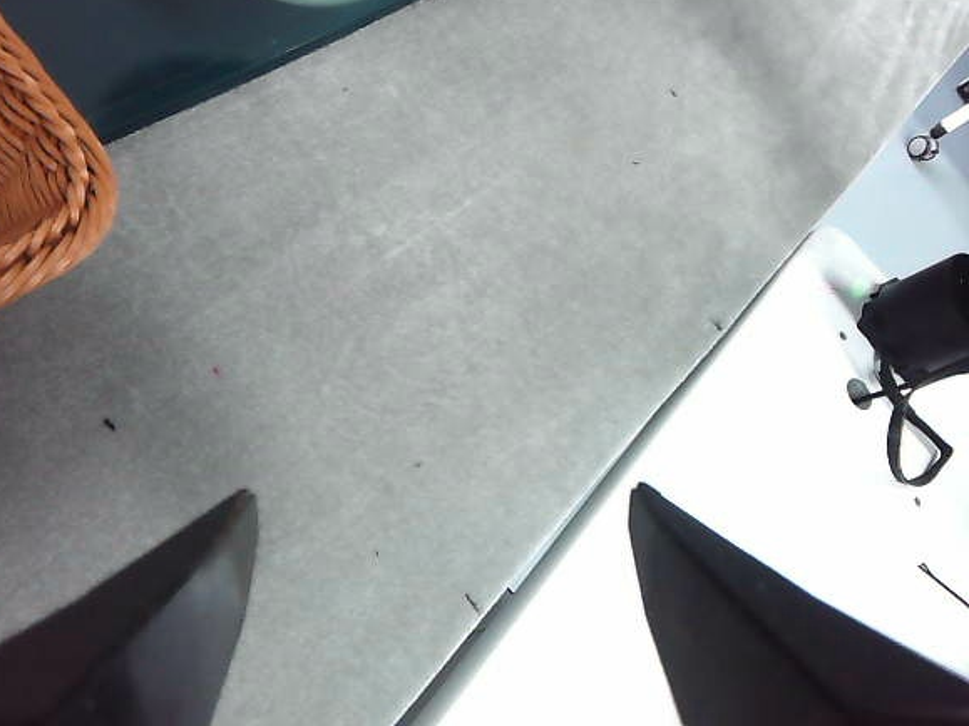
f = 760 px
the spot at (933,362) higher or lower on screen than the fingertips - higher
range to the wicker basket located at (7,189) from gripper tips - 0.220 m
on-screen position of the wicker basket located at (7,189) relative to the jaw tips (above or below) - above
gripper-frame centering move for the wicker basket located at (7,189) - left 0.152 m, up 0.023 m
